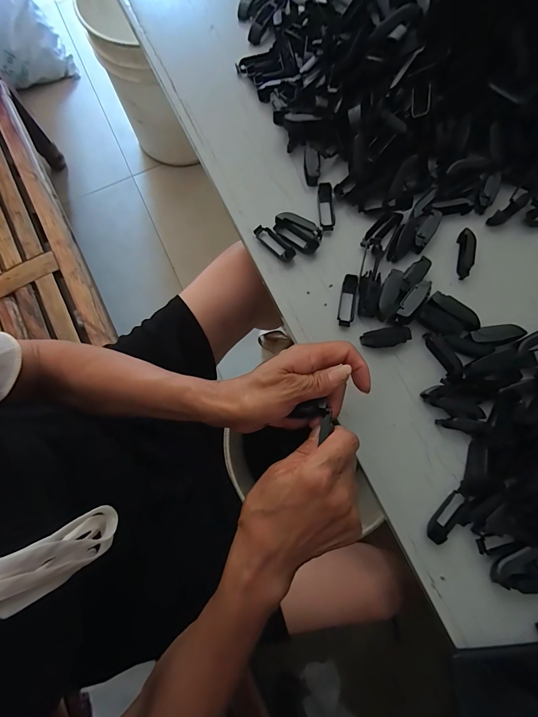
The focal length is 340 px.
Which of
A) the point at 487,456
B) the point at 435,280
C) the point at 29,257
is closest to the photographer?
the point at 487,456

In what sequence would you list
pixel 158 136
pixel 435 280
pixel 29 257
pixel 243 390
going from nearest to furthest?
1. pixel 243 390
2. pixel 435 280
3. pixel 29 257
4. pixel 158 136

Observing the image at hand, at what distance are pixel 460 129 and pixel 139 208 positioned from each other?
96.2 cm

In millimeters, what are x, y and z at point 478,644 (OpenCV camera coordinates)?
(185, 253, 298)

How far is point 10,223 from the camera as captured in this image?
0.700 metres

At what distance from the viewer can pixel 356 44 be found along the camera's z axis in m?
0.372

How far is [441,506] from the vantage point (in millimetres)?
320

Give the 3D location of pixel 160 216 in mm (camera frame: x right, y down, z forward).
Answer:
(-347, -452, 1076)

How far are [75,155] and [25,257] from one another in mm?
675

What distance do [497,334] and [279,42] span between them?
0.443m

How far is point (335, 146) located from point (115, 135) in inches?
38.67

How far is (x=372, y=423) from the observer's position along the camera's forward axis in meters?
0.349

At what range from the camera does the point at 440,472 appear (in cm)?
33.1

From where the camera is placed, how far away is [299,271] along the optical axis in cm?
38.6

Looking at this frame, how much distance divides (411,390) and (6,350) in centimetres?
37.0

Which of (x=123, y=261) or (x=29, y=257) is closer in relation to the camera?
(x=29, y=257)

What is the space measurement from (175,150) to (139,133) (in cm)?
10.5

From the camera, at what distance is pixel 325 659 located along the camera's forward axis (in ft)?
2.502

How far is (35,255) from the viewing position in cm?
67.2

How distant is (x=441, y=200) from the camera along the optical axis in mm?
377

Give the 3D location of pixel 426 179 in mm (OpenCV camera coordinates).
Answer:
(179, -203, 387)

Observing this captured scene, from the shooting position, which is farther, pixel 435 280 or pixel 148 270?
pixel 148 270

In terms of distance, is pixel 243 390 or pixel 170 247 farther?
pixel 170 247
